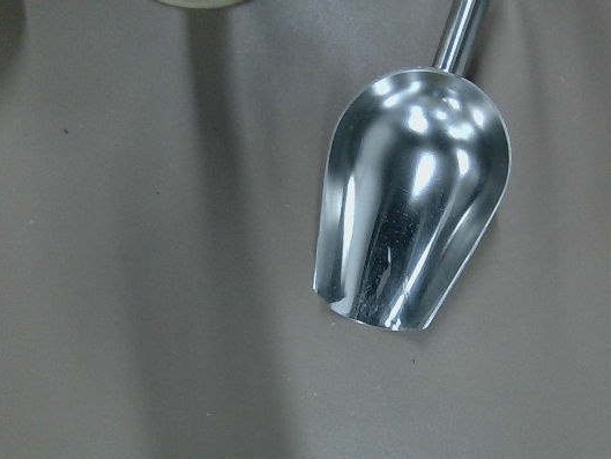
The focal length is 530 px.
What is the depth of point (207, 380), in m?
0.328
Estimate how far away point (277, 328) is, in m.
0.327
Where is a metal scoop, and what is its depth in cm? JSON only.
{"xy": [418, 156], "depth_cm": 29.1}
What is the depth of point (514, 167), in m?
0.324
